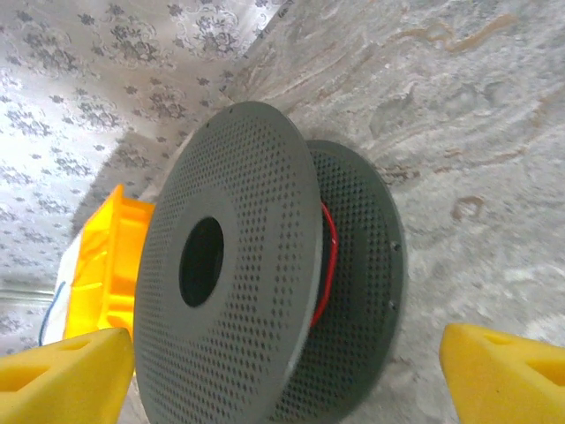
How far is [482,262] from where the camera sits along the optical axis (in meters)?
0.149

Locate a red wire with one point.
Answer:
(331,267)

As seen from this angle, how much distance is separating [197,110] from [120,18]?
13.6 cm

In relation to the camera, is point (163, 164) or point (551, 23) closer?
point (551, 23)

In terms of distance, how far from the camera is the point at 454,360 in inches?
3.46

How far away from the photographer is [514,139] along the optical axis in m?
0.152

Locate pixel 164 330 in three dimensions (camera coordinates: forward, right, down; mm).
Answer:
(218, -75, 75)

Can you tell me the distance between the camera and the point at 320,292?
0.206m

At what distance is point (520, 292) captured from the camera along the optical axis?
13.6 centimetres

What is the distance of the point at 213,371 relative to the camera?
169 mm

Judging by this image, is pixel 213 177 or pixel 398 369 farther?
pixel 213 177

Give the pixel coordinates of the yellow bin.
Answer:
(101, 265)

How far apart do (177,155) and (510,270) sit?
42.1 centimetres

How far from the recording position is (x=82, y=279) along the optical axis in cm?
39.1

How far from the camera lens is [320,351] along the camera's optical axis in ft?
0.654

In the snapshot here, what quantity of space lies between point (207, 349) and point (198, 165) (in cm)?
12.0

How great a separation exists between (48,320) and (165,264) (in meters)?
0.336

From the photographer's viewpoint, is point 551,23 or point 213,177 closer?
point 551,23

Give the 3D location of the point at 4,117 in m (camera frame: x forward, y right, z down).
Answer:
(0.416, -0.340, -0.116)
